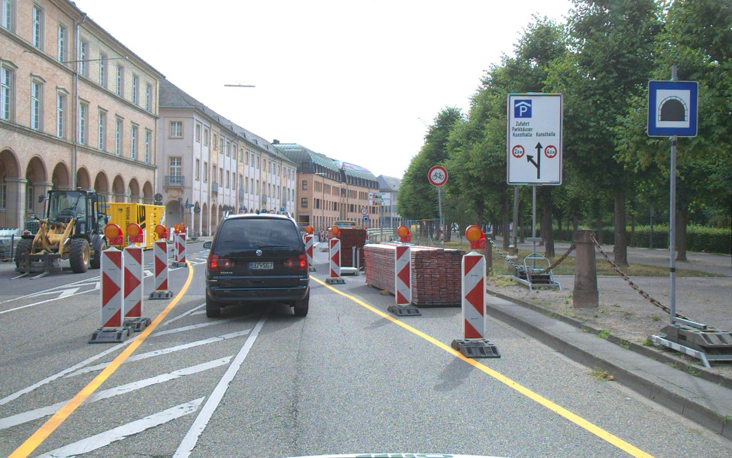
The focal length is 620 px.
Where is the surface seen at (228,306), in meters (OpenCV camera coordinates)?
(-2.37, 1.28, 10.17)

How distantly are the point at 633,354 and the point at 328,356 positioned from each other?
347cm

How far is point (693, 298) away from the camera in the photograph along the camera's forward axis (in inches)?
462

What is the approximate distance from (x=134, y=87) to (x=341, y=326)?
43876mm

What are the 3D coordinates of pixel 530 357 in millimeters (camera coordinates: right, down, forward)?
(1885, 1500, 7347)

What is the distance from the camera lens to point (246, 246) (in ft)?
31.9

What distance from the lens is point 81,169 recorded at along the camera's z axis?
128ft

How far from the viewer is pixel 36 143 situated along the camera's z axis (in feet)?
108

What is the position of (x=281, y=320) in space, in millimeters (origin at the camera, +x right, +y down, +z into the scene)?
(-1516, 1514, 10359)

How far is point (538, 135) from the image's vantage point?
1424 centimetres

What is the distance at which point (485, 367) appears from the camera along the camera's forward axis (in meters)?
7.01

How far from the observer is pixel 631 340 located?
24.0 ft

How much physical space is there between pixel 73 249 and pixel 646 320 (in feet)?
58.2

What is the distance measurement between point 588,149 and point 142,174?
129 ft

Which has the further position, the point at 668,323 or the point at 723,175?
the point at 723,175

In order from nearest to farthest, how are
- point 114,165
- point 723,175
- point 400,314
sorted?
point 400,314, point 723,175, point 114,165

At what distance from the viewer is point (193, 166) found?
65.8m

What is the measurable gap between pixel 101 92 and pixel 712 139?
38.7 metres

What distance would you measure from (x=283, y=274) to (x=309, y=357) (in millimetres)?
2463

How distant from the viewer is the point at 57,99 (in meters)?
35.4

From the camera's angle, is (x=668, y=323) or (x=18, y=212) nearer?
(x=668, y=323)

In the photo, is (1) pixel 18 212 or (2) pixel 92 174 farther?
(2) pixel 92 174

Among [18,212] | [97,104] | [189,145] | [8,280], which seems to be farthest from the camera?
[189,145]
